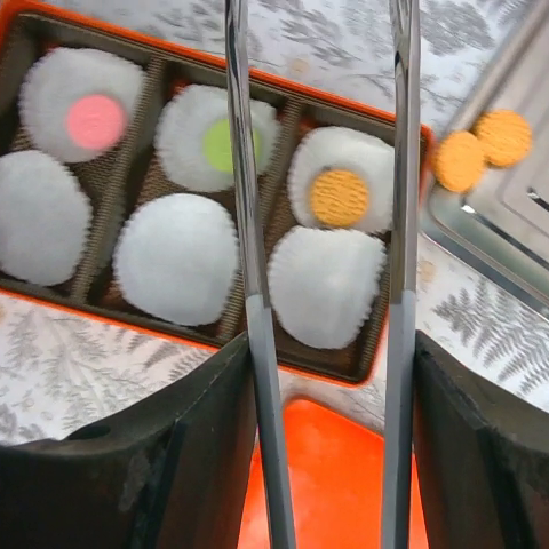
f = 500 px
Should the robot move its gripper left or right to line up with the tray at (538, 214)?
right

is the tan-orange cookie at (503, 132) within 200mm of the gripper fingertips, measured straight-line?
no

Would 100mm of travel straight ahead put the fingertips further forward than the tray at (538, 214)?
no

